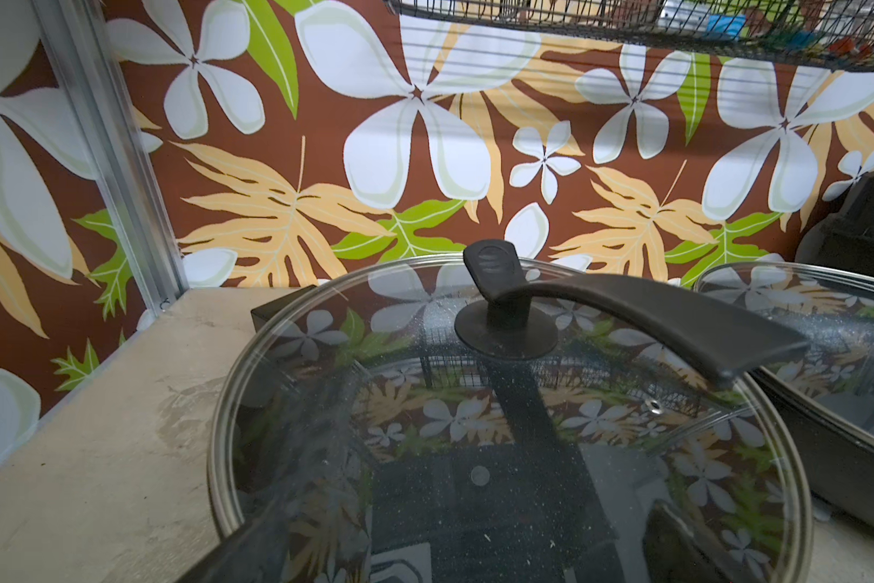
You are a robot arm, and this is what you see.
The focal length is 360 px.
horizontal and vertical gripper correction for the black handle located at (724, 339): 7 centimeters to the right and 4 centimeters up
